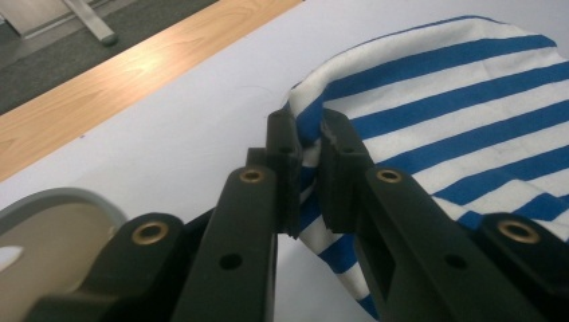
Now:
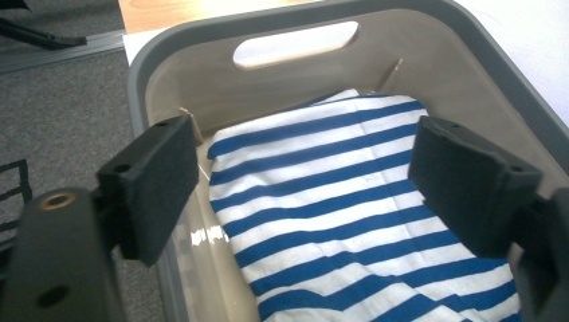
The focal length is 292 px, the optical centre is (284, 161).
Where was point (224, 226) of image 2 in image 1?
out of view
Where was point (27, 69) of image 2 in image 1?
out of view
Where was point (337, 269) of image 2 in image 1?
out of view
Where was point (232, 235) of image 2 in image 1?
out of view
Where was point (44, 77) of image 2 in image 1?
out of view
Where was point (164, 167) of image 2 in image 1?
on the gripper
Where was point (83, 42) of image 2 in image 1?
out of view
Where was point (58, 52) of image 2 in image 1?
out of view
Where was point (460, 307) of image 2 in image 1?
out of view
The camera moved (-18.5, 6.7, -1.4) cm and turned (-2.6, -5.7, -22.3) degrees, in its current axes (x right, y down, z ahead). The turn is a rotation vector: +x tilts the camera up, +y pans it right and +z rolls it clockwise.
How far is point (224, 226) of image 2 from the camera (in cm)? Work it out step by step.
Match in image 1: out of view, so can't triangulate
Estimated depth ≈ 17.3 cm
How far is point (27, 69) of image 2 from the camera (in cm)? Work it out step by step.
Match in image 1: out of view, so can't triangulate
Estimated depth ≈ 103.8 cm
